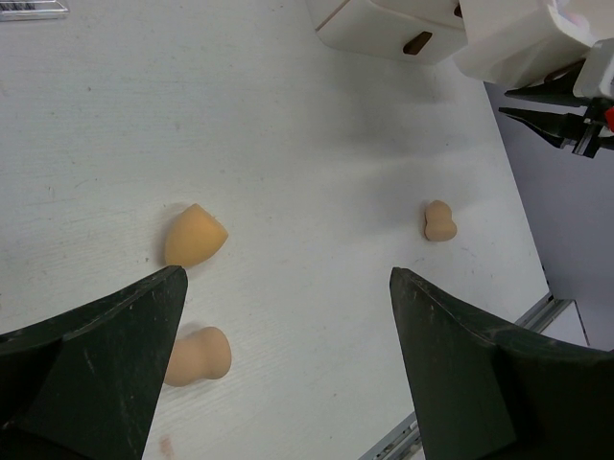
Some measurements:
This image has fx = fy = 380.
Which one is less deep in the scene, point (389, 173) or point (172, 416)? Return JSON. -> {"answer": "point (172, 416)"}
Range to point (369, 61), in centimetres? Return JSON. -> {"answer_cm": 50.1}
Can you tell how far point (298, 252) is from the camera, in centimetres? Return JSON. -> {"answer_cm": 37.5}
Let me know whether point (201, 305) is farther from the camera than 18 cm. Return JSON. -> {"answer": true}
